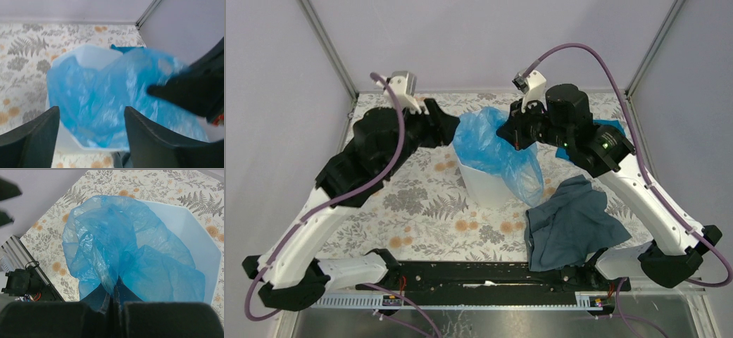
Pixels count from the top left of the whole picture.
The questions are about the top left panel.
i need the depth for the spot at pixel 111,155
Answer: Estimated at 56.2 centimetres.
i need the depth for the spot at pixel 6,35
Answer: Estimated at 58.8 centimetres.
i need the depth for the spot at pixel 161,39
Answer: Estimated at 93.5 centimetres.
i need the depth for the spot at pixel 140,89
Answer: Estimated at 23.7 centimetres.
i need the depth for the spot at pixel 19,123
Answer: Estimated at 47.6 centimetres.
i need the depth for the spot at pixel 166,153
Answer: Estimated at 6.3 centimetres.
